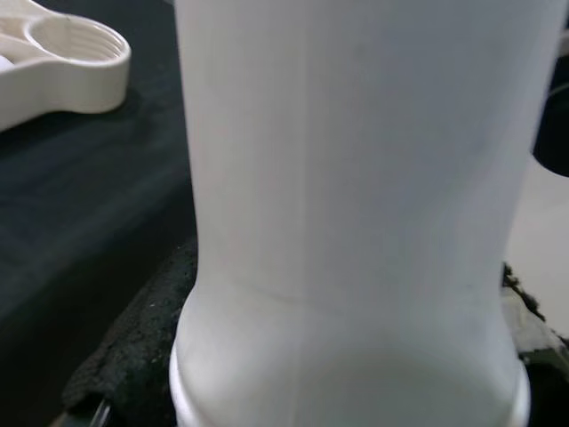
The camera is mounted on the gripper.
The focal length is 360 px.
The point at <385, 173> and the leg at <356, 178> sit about 4 mm from each other.
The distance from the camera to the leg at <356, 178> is 52 mm.
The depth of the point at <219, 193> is 61 mm.
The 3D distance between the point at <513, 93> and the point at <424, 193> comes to 19 mm.
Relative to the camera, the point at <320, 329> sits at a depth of 60 mm.
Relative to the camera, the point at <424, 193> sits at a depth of 54 mm.
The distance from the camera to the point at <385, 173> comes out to 52 mm.
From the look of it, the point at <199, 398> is 56 mm from the camera.
